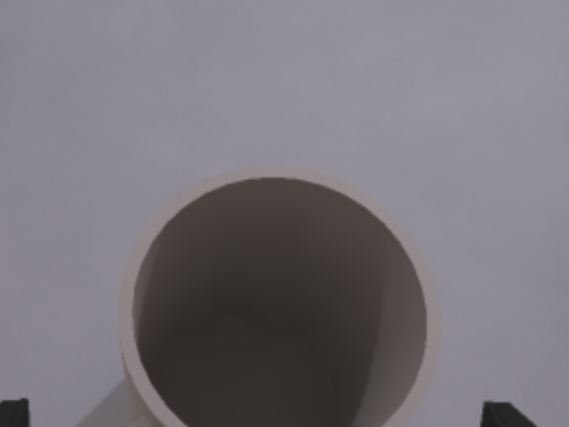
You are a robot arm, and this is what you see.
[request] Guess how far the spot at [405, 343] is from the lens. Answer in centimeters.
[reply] The depth of the spot at [405, 343] is 21.3 cm.
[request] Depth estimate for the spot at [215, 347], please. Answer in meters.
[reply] The spot at [215, 347] appears at a camera distance of 0.293 m.
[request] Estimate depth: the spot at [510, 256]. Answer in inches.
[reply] The estimated depth of the spot at [510, 256] from the camera is 12.8 in.
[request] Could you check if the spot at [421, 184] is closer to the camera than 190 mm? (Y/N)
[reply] N.
